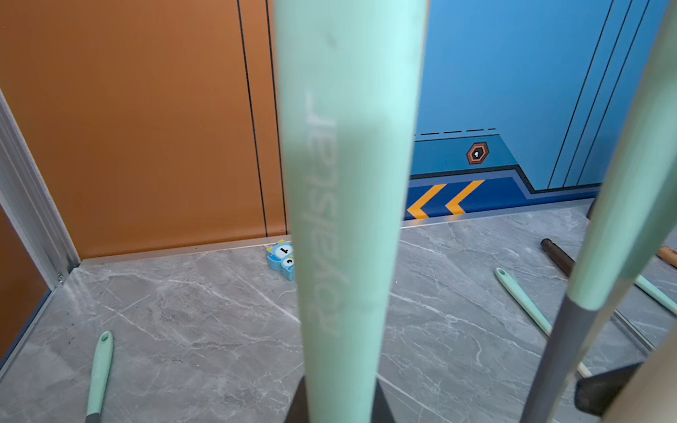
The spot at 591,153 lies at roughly 27.4 inches from the camera.
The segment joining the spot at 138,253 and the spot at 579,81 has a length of 32.5 inches.
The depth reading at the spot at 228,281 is 20.8 inches.
